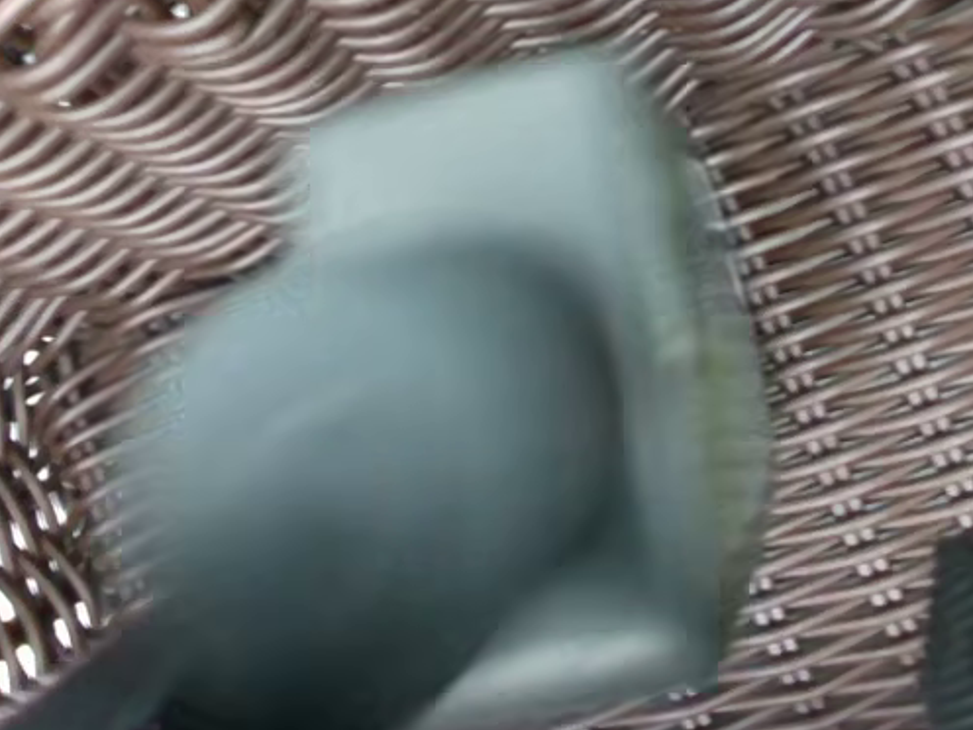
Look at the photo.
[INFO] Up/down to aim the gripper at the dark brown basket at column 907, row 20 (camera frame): up
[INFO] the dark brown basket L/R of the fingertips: right
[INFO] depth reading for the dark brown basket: 212 millimeters
